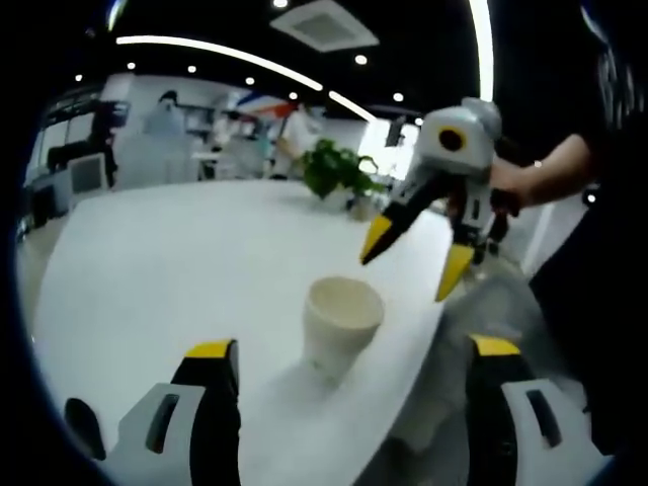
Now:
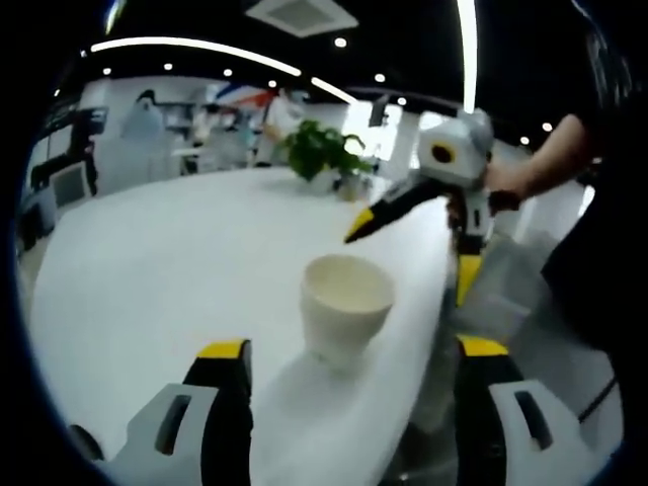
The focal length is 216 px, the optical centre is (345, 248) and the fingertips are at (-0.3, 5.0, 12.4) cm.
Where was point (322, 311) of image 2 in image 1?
[320, 324]
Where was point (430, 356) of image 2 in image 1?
[421, 369]
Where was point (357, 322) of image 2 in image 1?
[349, 336]
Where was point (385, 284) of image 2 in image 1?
[378, 304]
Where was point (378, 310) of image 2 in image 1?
[368, 326]
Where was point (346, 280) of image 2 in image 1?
[344, 299]
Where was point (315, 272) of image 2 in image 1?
[317, 290]
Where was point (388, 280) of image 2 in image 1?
[381, 302]
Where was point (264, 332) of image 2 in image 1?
[266, 338]
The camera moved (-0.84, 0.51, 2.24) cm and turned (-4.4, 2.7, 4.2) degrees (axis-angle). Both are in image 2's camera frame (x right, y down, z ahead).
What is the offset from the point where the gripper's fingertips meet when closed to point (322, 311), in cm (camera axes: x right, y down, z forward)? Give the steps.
Match in image 1: (320, 324)
Lens distortion: small
With the camera's turn undone = (320, 324) rotated by (4.4, -2.7, -4.2) degrees = (315, 308)
Disparity in x = 315 - 322 = -7 px, too small to triangulate
Depth by eye ≈ 14.3 cm
Right of the camera ≈ -1.6 cm
Down from the camera ≈ 4.3 cm
Offset = (right, down, depth) - fingertips = (-1.6, 4.3, 14.3) - (-0.3, 5.0, 12.4) = (-1.3, -0.7, 1.9) cm
Would closing now pinch that exact spot? no
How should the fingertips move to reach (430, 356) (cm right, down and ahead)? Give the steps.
Match in image 1: (421, 369)
Lens distortion: too large to triangulate
Depth by eye ≈ 23.6 cm
Right of the camera ≈ 10.9 cm
Down from the camera ≈ 13.8 cm
Offset = (right, down, depth) - fingertips = (10.9, 13.8, 23.6) - (-0.3, 5.0, 12.4) = (11.2, 8.8, 11.2) cm
Would closing now pinch that exact spot? no
